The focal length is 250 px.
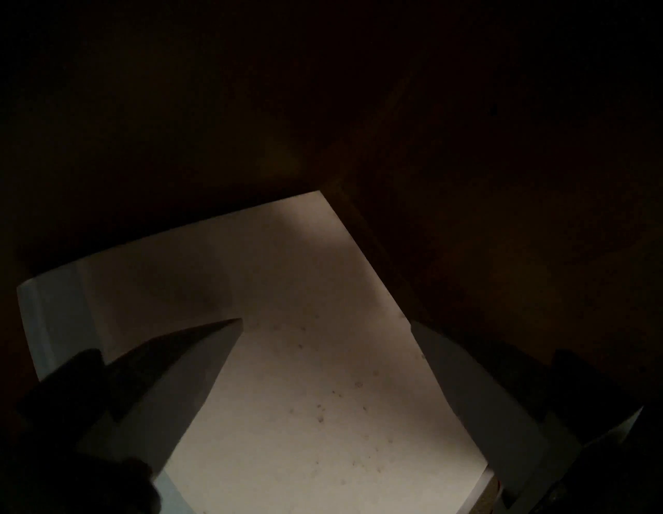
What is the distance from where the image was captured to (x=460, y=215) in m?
0.164

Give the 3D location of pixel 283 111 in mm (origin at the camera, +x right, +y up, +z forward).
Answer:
(-22, 73, 122)

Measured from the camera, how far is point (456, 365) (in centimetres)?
8.3

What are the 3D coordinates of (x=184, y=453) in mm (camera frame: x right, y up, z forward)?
(-60, -83, 89)

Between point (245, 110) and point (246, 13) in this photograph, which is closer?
point (246, 13)

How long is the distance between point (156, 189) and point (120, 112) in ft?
0.154

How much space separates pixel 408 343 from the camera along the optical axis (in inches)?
6.43

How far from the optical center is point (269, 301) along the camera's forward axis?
0.138m

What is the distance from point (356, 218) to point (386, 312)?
9.3 cm

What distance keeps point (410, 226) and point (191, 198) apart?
0.509 ft

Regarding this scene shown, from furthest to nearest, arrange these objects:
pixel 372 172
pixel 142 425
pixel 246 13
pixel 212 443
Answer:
pixel 372 172, pixel 212 443, pixel 246 13, pixel 142 425

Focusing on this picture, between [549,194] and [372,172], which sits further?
[372,172]

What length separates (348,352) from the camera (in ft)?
0.469

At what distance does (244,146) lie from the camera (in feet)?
0.423

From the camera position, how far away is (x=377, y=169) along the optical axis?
0.656ft

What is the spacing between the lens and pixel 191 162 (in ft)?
0.383

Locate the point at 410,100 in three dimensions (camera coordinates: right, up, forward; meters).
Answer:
(0.054, 0.101, 0.155)

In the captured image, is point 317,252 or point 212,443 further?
point 317,252

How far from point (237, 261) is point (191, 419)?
8.4 cm

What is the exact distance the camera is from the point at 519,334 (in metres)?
0.152

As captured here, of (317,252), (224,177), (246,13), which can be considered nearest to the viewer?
(246,13)

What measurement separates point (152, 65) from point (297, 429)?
16.0 centimetres
